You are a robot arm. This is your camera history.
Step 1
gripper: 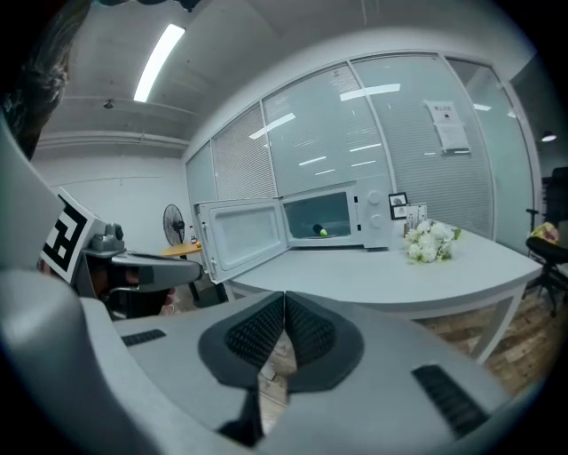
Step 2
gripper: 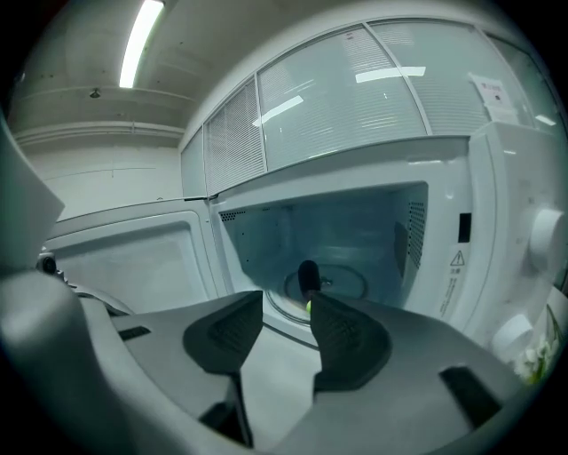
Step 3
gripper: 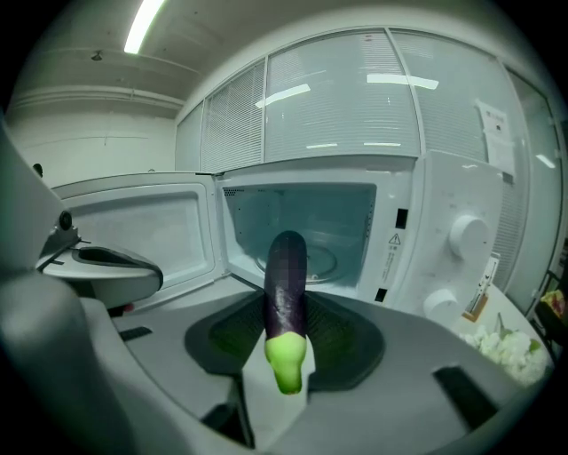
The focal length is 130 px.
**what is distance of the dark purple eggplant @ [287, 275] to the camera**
~107 mm

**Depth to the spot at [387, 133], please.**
~545 mm

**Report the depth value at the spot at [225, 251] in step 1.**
~391 mm

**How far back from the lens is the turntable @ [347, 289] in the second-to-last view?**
~228 mm

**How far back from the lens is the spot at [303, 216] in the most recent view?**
~482 mm

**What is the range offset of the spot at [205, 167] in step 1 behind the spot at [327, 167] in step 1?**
~934 mm

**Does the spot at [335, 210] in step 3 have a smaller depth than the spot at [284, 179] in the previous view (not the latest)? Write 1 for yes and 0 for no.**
0

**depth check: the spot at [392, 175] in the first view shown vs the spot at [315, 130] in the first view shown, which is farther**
the spot at [315, 130] in the first view shown

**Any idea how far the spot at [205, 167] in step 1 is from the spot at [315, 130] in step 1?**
~1913 mm

